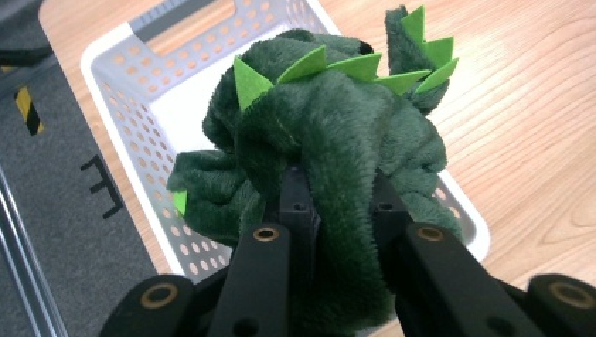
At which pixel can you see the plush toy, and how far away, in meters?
(337, 140), 0.077 meters

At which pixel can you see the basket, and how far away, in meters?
(130, 111), 0.248 meters

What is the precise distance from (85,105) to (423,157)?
0.328 meters

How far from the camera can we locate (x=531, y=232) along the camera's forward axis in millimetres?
240

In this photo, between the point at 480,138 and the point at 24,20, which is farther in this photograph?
the point at 24,20

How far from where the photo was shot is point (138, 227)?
27.5 cm

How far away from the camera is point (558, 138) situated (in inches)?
9.93

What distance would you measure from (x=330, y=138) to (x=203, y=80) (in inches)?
9.77

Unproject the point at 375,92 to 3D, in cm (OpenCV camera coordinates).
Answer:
(2.2, -2.2, 8.8)

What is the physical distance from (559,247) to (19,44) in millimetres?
1471

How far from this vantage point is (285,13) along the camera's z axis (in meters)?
0.276

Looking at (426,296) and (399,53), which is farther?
(399,53)

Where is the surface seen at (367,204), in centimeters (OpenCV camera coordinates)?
(1.7, 0.9, 7.5)

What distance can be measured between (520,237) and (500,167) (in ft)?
0.186

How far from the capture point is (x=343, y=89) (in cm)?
8.3

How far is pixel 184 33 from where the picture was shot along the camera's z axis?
0.250 m

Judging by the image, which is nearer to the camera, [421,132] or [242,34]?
[421,132]

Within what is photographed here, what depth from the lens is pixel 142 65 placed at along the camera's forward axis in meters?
0.253

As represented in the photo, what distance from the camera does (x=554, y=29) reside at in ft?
0.888
